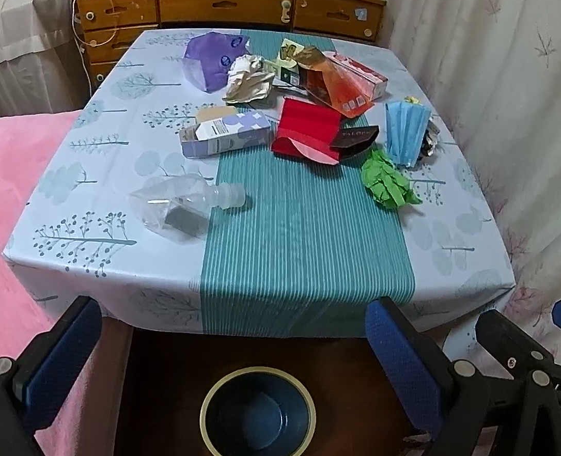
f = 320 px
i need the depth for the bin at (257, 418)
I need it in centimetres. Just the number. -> 78
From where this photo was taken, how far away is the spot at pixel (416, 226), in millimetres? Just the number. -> 380
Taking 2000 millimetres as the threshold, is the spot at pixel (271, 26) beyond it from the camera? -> No
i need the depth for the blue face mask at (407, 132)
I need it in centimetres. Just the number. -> 41
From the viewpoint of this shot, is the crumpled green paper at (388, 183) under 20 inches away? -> Yes
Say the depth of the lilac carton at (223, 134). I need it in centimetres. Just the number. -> 38
